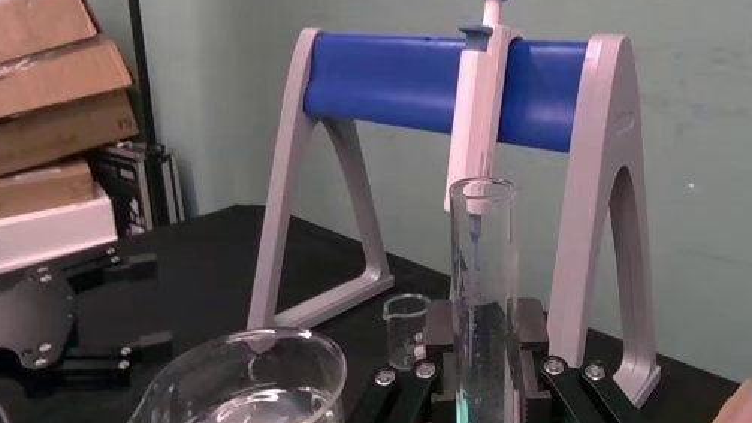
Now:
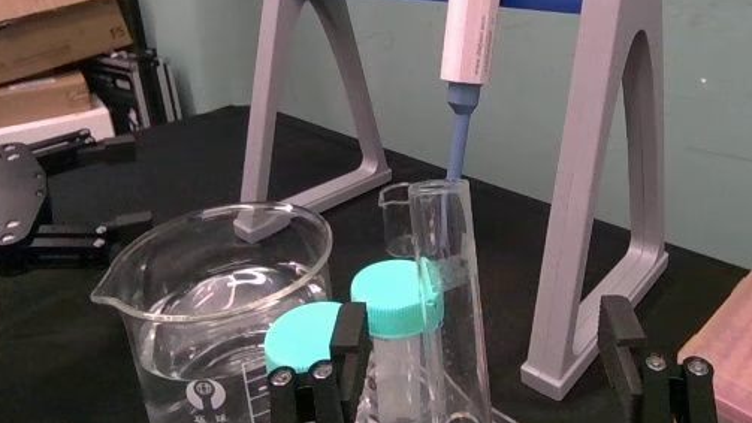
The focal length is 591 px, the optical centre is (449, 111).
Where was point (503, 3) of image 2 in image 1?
[500, 139]
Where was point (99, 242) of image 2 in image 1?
[123, 364]
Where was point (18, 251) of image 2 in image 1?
[47, 373]
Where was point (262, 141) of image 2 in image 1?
[273, 253]
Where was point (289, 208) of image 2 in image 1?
[308, 335]
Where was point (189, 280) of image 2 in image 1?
[210, 403]
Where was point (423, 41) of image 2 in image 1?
[424, 141]
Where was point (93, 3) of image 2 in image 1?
[103, 96]
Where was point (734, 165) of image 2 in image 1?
[725, 268]
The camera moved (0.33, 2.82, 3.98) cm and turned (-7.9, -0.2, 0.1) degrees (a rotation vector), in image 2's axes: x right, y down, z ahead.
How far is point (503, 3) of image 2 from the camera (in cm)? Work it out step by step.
Match in image 1: (500, 139)
Lens distortion: small
Without the rotation = (500, 139) rotated by (7.9, 0.2, -0.1) degrees = (502, 57)
Shift in y = 57 - 3 = 54 px
Pixels from centre = 57 - 111 = -54 px
Depth = (focal length * move down - pixels from centre * move ahead) / shift = (591 * 2.82 - (-54) * 3.98) / 54 = (1666.62 - (-214.92)) / 54 = 1881.54 / 54 = 34.8 cm
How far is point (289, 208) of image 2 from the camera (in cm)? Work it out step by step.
Match in image 1: (308, 335)
Lens distortion: small
Without the rotation = (308, 335) rotated by (7.9, 0.2, -0.1) degrees = (316, 246)
Shift in y = 246 - 208 = 38 px
Pixels from centre = 246 - 111 = 135 px
Depth = (focal length * move down - pixels from centre * move ahead) / shift = (591 * 2.82 - 135 * 3.98) / 38 = (1666.62 - 537.3) / 38 = 1129.32 / 38 = 29.7 cm
